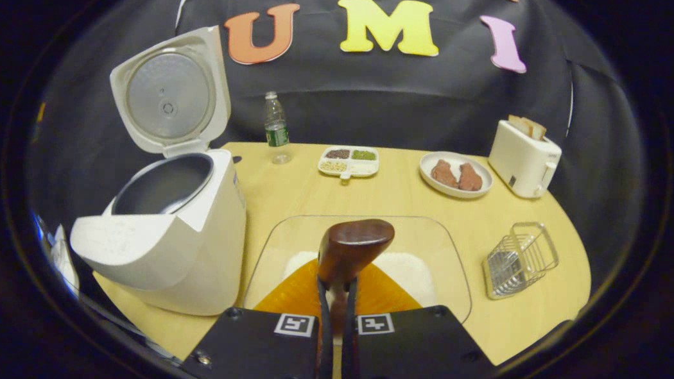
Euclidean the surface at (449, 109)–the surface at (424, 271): 65.1 cm
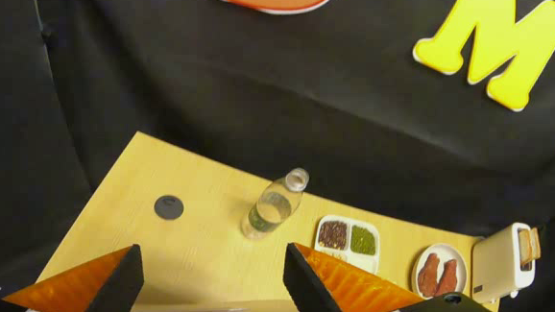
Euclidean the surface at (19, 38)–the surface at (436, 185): 104.2 cm
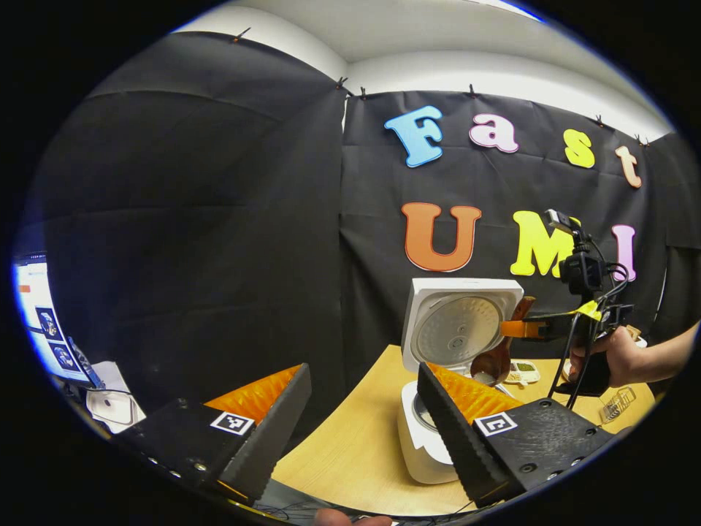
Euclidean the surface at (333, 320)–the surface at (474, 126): 112.3 cm
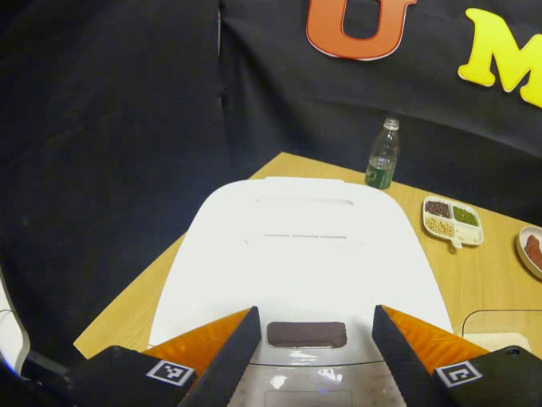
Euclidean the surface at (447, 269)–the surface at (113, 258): 90.9 cm
